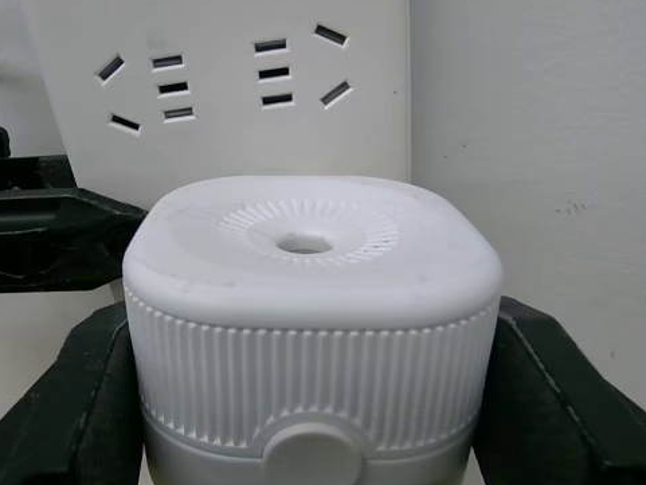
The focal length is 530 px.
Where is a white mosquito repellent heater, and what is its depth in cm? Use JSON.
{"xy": [308, 320], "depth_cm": 6.4}
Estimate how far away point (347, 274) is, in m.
0.069
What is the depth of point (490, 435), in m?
0.078
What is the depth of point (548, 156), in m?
0.175
